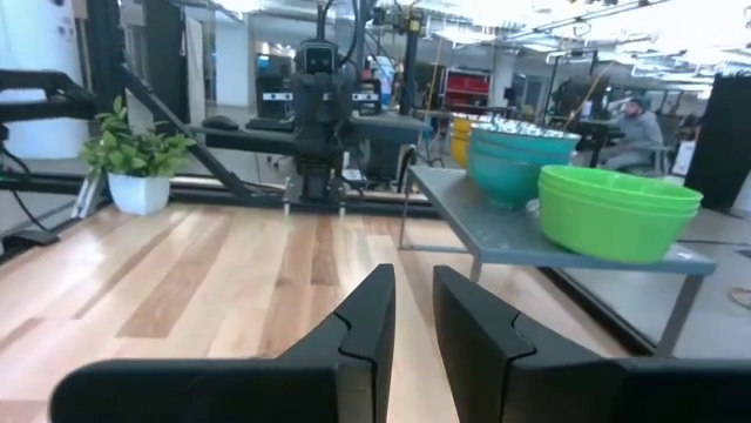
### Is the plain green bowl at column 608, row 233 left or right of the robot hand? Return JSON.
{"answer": "right"}

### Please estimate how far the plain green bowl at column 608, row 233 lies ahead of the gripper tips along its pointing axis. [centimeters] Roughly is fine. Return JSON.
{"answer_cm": 17}

